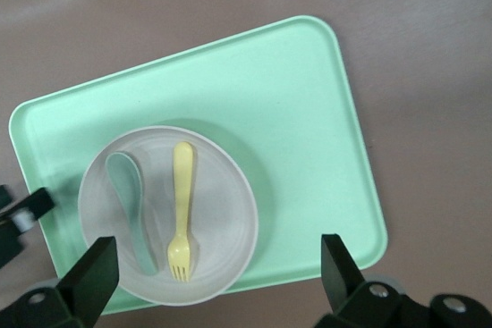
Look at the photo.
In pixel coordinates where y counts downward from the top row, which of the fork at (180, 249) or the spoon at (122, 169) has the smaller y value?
The spoon
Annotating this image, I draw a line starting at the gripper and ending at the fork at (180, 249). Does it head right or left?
Left
